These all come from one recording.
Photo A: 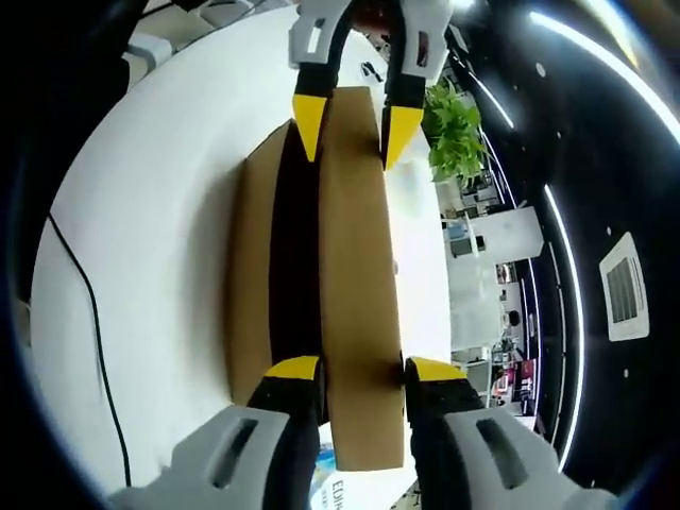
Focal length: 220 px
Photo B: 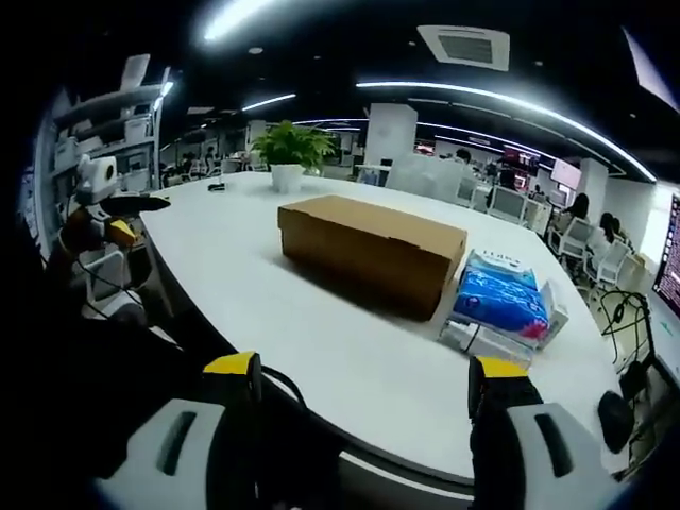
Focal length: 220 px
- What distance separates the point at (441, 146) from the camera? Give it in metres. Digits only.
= 4.42
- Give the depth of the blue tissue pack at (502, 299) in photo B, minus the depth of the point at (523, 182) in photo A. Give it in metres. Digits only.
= -3.30
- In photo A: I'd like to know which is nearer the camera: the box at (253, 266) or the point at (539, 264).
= box at (253, 266)
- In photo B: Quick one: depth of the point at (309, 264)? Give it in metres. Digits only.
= 0.39
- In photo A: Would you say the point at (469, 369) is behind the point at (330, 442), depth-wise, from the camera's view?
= yes
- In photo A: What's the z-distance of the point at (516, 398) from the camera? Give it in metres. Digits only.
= 2.03
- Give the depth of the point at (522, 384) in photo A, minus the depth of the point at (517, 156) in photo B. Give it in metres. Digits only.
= -0.36
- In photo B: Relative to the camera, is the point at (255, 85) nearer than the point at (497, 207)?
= no
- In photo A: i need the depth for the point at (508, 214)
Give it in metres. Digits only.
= 3.86
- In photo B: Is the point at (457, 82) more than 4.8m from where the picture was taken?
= no
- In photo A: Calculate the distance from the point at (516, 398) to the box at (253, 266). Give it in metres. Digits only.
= 3.56
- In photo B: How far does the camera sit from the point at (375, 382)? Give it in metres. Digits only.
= 0.19
